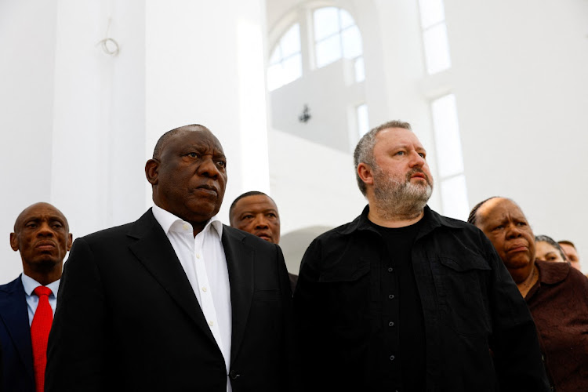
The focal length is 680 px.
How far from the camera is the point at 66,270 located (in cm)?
232

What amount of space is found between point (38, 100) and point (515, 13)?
7994 millimetres

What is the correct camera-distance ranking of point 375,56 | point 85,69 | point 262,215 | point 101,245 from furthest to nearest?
point 375,56, point 85,69, point 262,215, point 101,245

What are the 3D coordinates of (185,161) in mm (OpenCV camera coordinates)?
(-409, -129, 2559)

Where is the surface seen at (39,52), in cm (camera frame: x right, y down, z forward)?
(-218, -122, 580)

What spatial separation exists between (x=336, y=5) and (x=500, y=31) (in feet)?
13.4

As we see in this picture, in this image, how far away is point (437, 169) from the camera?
12617mm

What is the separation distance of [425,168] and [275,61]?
42.2 feet

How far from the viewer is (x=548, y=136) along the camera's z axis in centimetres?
1016

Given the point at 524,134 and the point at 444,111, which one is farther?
the point at 444,111

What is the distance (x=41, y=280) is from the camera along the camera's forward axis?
3531 millimetres

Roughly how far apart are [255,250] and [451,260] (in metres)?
0.77

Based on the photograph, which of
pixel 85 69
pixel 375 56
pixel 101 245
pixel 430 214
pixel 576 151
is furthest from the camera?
pixel 375 56

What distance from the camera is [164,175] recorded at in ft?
8.43

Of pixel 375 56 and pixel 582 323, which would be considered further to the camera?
pixel 375 56

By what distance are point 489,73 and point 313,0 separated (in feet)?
16.2

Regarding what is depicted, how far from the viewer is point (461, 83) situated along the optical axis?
11.5 meters

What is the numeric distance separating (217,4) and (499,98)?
621 cm

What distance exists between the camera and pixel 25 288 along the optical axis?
11.4ft

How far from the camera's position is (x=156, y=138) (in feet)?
17.9

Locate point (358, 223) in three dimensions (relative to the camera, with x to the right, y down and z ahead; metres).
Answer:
(0.28, 0.12, 2.93)

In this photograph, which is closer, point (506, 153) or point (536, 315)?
point (536, 315)

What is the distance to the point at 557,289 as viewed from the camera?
3.37m
